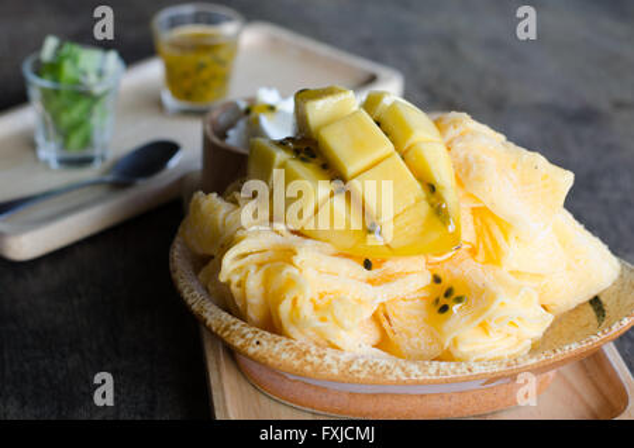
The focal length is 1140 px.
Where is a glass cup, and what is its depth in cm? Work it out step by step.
Pixel: (72, 117)
Edge pixels: (37, 54), (96, 165)
Size in pixels = √((96 - 37)² + (165 - 54)²) = 126 px
Real size ≈ 6.8 cm
Distance = focal length × real size / size in pixels = 1140 × 6.8 / 126 = 61.5 cm
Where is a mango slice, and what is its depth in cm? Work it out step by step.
Pixel: (367, 171)
Edge pixels: (254, 140), (460, 224)
Size in pixels = √((460 - 254)² + (224 - 140)²) = 222 px
Real size ≈ 8.2 cm
Distance = focal length × real size / size in pixels = 1140 × 8.2 / 222 = 42.1 cm
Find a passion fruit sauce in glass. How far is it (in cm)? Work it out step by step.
Pixel: (197, 64)
Edge pixels: (186, 26), (209, 102)
Size in pixels = √((209 - 186)² + (102 - 26)²) = 79 px
Real size ≈ 4.8 cm
Distance = focal length × real size / size in pixels = 1140 × 4.8 / 79 = 69.3 cm
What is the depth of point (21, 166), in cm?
62.6
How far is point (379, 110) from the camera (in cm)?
44.4
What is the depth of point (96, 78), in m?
0.617
